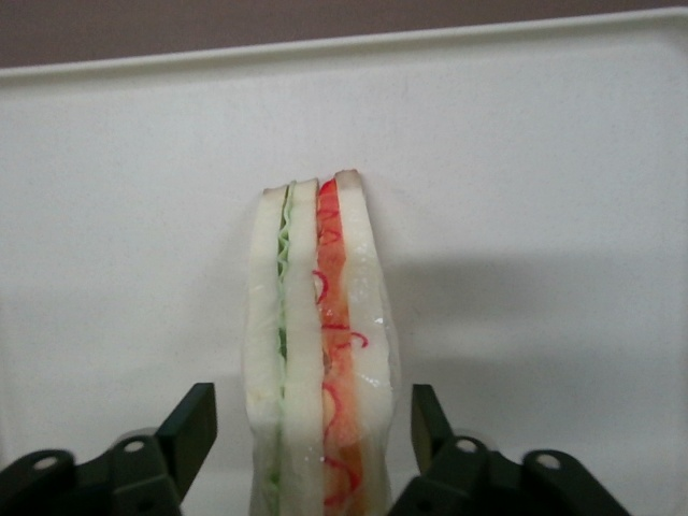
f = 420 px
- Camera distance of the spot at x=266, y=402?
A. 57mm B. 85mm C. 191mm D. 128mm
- D.
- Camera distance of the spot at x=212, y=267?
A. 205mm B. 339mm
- A.
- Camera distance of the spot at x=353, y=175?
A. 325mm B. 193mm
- B.
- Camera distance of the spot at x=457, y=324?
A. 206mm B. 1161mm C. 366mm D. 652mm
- A.
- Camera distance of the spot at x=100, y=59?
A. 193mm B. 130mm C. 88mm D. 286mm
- A.
